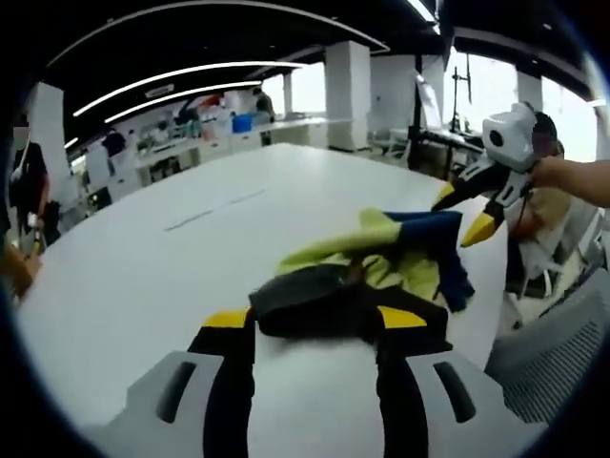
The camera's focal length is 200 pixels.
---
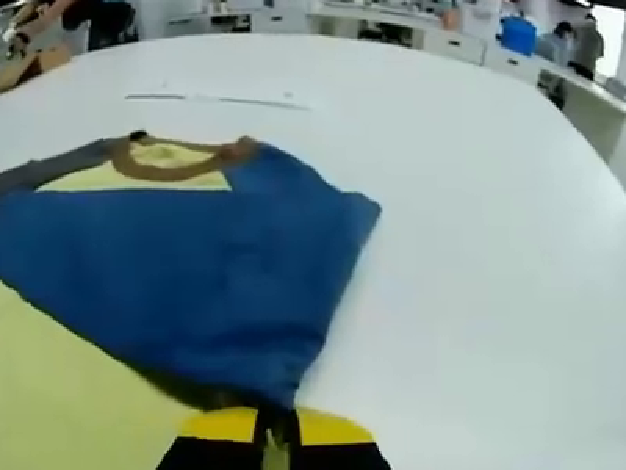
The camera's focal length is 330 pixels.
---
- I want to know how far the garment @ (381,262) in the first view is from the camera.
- 232 millimetres
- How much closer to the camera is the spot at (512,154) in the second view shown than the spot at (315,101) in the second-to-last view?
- 4223 millimetres
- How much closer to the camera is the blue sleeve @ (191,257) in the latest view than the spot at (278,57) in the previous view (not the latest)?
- 3820 millimetres
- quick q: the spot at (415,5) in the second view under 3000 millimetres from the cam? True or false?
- False
